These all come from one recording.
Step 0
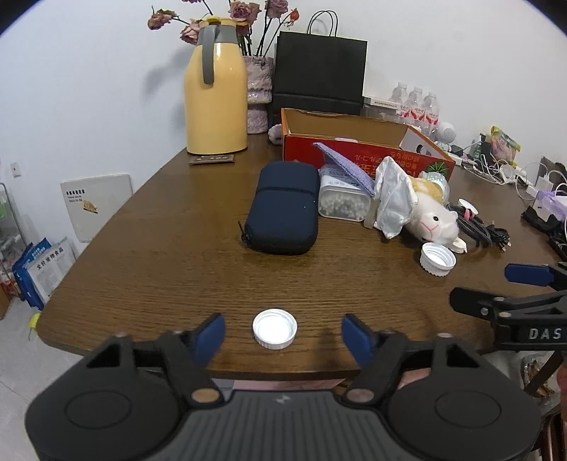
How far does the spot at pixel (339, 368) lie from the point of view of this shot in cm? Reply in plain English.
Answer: The spot at pixel (339, 368) sits about 15.9 centimeters away.
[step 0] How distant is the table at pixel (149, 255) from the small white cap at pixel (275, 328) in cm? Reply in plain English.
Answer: It's about 15.3 centimeters.
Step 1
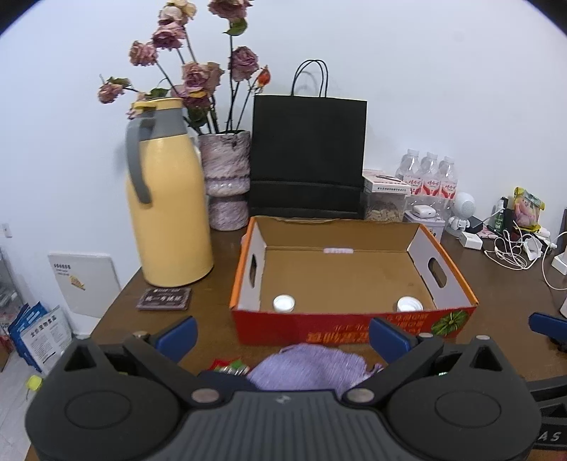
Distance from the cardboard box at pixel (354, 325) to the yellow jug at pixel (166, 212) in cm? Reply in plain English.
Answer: Best guess: 30.6 centimeters.
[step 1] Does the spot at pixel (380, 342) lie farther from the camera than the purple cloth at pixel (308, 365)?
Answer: Nope
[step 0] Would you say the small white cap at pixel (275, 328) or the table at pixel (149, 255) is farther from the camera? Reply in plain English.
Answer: The farther one is the table.
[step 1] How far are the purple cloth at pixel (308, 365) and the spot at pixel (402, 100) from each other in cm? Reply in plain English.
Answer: approx 67.9 centimeters
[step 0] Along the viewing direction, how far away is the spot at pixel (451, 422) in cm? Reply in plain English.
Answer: It's 4.2 centimeters away.
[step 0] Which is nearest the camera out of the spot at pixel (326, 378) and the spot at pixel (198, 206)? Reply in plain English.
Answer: Going with the spot at pixel (326, 378).
